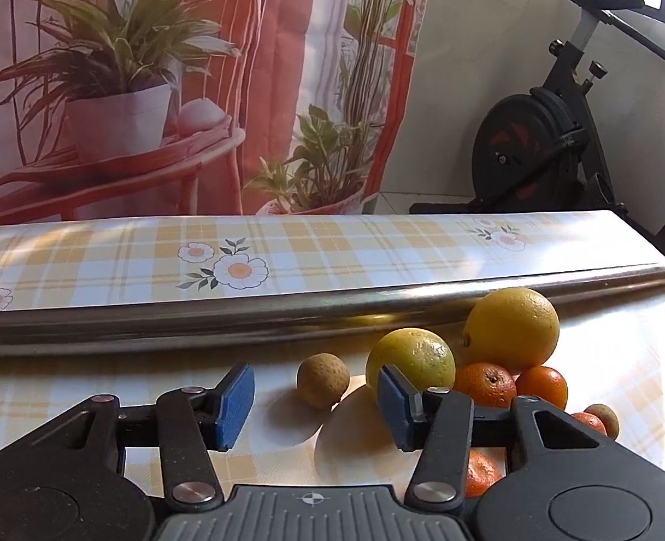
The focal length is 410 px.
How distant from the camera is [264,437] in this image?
18.6 centimetres

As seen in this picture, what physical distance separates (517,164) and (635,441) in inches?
44.70

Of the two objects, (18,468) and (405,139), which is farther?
(405,139)

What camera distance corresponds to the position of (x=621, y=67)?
3.125 feet

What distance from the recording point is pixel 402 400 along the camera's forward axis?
0.348 ft

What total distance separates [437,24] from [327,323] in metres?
1.298

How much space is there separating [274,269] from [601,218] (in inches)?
20.05

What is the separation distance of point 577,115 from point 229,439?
4.060 ft

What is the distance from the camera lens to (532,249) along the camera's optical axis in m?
0.389

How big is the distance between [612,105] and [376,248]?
1228 millimetres

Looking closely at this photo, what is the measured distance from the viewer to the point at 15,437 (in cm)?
14.5

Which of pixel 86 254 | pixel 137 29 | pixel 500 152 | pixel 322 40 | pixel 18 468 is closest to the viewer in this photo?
pixel 18 468

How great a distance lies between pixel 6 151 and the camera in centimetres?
32.1

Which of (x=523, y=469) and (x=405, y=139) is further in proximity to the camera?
(x=405, y=139)

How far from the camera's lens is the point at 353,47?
68.9 centimetres

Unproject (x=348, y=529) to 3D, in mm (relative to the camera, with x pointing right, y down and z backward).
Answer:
(3, 38, -52)

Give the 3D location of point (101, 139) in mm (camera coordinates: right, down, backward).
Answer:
(-270, -156, -411)

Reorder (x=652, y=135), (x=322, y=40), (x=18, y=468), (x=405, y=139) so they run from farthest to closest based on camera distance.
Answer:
(x=405, y=139) > (x=652, y=135) > (x=322, y=40) > (x=18, y=468)

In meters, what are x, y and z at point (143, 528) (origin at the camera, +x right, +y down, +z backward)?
(-0.028, 0.038, -0.047)

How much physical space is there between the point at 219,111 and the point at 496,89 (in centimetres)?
119.9

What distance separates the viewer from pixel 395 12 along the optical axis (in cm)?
72.3

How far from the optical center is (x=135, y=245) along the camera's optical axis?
0.288 m

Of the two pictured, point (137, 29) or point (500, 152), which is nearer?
point (137, 29)
